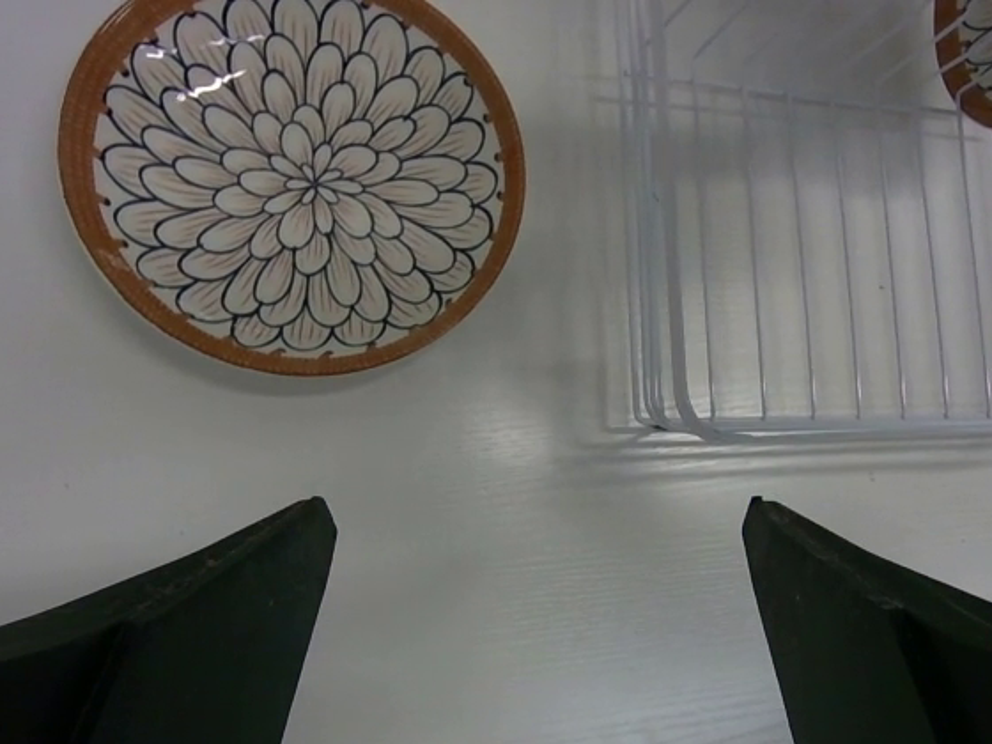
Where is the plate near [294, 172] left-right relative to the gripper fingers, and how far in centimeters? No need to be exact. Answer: left 12
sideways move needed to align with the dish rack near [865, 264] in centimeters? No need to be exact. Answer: right 19
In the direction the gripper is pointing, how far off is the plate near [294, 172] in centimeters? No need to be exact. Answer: 23
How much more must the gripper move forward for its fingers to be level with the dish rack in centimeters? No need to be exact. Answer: 27
